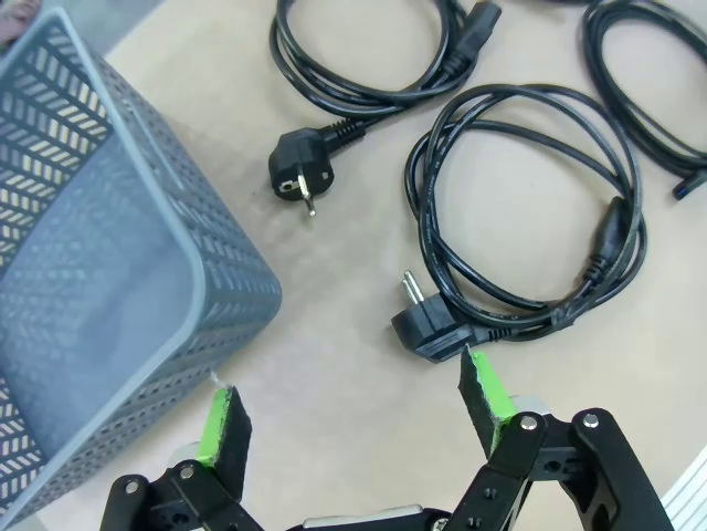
<question>Let me know the depth of the plugged coil located at (x=613, y=228). In mm, please.</question>
<answer>That's 217 mm.</answer>
<question>Is the surface at (x=573, y=372) nearer to the camera than the surface at (x=50, y=312), or the other way round?</question>
<answer>The surface at (x=573, y=372) is nearer.</answer>
<question>What's the depth to the surface at (x=431, y=449) (mm)?</question>
<answer>The surface at (x=431, y=449) sits about 232 mm away.</answer>
<question>Compute the depth of the surface at (x=643, y=181) in camera coordinates. In mm, please.</question>
<answer>The surface at (x=643, y=181) sits about 230 mm away.</answer>
<question>What's the camera's distance to the surface at (x=308, y=241) (mm)?</question>
<answer>Roughly 249 mm.</answer>
<question>How far away does the surface at (x=264, y=364) sit from the point where this was shot (mm)?</question>
<answer>It's about 246 mm away.</answer>
